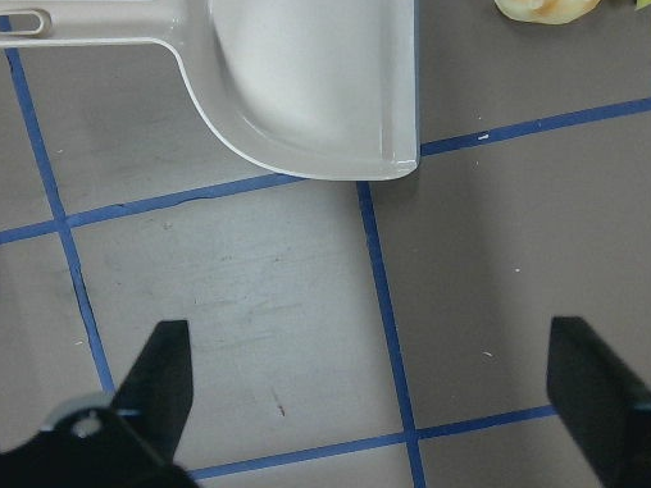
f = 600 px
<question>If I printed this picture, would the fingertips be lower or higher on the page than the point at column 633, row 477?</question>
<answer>higher</answer>
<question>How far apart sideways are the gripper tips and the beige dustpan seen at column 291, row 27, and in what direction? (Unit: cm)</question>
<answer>4.5 cm left</answer>
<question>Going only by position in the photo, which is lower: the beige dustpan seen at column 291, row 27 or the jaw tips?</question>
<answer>the jaw tips</answer>
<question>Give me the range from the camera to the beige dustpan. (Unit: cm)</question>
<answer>44.3 cm</answer>
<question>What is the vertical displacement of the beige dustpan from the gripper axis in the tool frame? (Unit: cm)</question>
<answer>8.9 cm up</answer>
